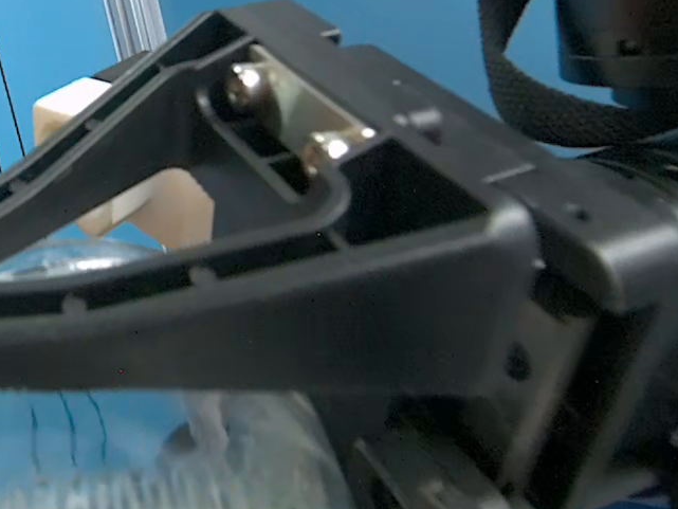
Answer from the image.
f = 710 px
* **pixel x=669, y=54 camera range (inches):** 5.9
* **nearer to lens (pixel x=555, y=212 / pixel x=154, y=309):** pixel x=154, y=309
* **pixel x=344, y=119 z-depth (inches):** 3.7
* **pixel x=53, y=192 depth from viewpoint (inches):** 3.7
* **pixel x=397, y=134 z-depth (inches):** 3.5
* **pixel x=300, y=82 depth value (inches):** 3.9
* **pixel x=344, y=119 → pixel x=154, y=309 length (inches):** 1.4
